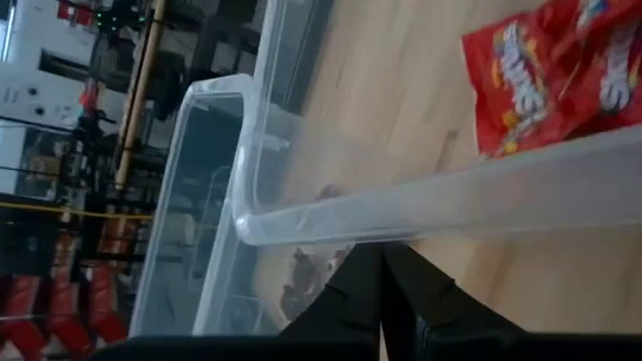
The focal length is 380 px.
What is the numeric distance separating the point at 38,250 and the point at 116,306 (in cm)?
136.6

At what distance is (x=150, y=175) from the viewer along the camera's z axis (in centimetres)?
274.3

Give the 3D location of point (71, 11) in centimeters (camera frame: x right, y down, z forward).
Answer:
(-279.3, -189.8, 439.3)

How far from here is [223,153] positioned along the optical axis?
0.359 metres

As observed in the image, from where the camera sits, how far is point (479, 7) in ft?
0.891

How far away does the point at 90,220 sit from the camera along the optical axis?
285.7cm

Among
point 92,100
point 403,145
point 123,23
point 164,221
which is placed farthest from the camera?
point 92,100

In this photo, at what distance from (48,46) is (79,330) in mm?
3091

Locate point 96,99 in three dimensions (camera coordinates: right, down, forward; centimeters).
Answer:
(-214.7, -77.3, 373.3)

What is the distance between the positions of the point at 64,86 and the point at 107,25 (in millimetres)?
2375

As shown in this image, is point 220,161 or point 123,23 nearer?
point 220,161

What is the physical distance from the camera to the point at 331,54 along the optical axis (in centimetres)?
44.2

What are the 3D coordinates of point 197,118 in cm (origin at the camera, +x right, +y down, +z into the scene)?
(-10.7, -5.4, 33.9)

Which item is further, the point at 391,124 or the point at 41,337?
the point at 41,337

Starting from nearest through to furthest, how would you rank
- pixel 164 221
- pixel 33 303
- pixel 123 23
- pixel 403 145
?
pixel 403 145
pixel 164 221
pixel 123 23
pixel 33 303

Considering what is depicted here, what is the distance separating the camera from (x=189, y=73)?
2.355 m

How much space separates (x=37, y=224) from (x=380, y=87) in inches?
120.09

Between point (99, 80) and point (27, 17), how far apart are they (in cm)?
168.4

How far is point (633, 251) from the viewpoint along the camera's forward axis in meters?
0.168

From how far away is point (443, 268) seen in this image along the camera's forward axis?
0.256 meters

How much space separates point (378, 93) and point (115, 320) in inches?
168.84

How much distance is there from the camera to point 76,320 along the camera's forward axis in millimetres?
3685
